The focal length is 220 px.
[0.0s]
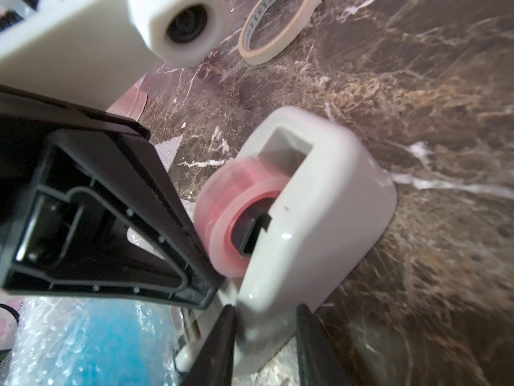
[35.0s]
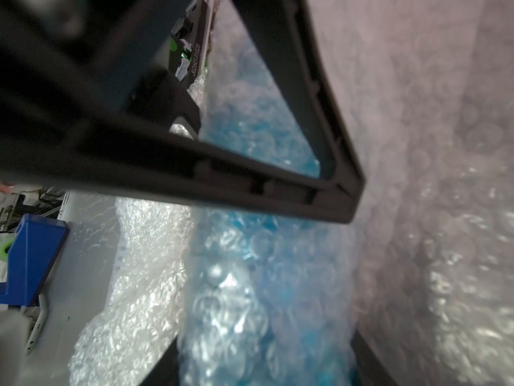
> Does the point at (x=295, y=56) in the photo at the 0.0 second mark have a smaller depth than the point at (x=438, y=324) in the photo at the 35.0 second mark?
No.
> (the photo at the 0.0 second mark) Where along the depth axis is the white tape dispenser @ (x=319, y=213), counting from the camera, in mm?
About 70 mm.
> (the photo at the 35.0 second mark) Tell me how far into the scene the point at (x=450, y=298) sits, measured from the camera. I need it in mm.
About 78 mm.
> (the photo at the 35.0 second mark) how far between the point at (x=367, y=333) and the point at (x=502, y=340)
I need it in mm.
About 42 mm.
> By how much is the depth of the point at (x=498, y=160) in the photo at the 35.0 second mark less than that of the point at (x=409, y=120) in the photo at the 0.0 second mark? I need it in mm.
25 mm.
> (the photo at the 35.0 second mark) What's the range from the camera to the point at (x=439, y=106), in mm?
About 94 mm.
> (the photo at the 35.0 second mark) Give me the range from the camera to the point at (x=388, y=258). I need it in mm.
About 93 mm.
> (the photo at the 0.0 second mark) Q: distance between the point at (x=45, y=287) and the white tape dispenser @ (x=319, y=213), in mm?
About 106 mm.
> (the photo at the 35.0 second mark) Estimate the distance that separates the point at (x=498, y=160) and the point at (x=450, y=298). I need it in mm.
About 52 mm.
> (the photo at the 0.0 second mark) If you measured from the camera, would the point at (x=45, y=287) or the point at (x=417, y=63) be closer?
The point at (x=45, y=287).
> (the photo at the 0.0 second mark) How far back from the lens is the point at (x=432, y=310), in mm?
About 77 mm.
